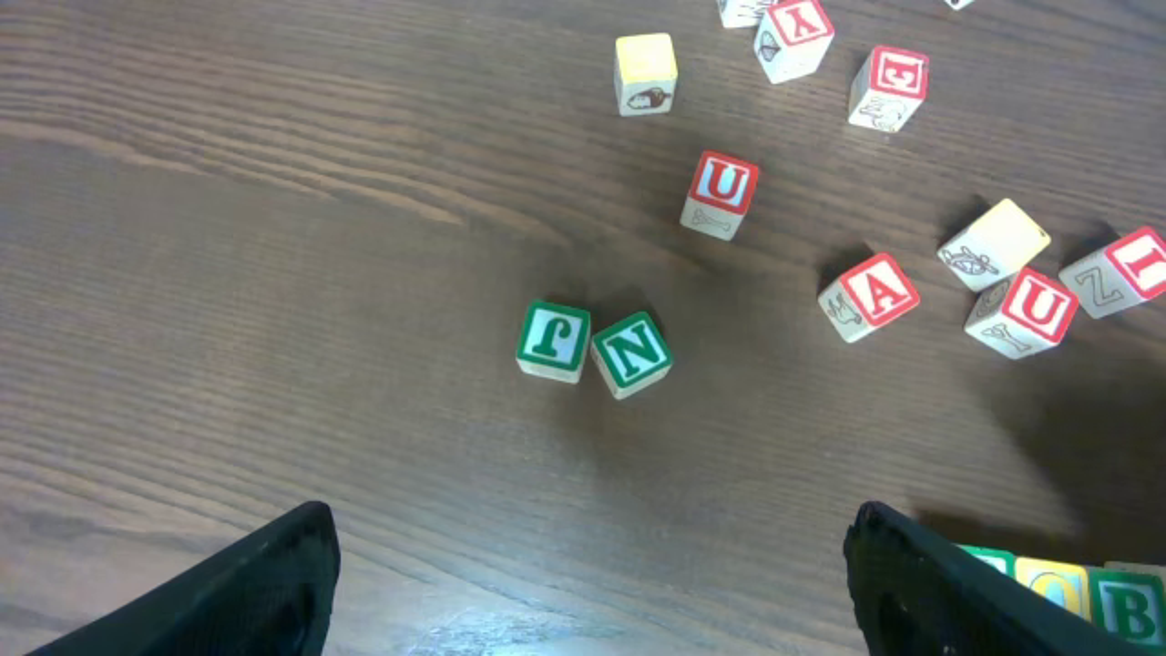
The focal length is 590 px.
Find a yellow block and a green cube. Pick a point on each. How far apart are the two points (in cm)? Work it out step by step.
Yellow block: pixel (645, 57), depth ≈ 31.9 cm
Green cube: pixel (629, 348), depth ≈ 27.5 cm
Difference across the image ≈ 15.6 cm
Depth difference = 31.9 - 27.5 = 4.4 cm
Straight-line distance = √(difference across the image² + depth difference²) = √(15.6² + 4.4²) = 16.2 cm
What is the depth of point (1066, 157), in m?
0.34
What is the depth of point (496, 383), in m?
0.30
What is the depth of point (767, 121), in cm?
34.3
